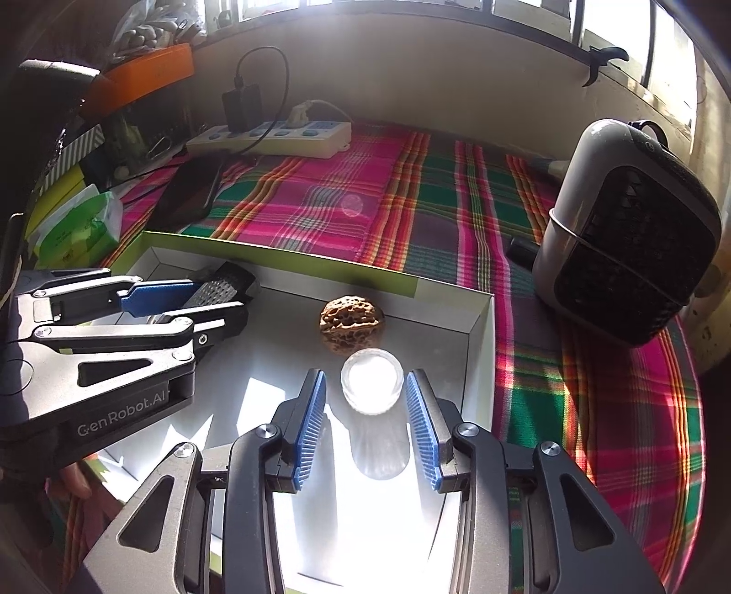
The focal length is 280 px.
How much jaw opening does the walnut require (m)? Return JSON.
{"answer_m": 0.030}
What's the depth to the walnut (m)? Return JSON.
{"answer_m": 0.127}
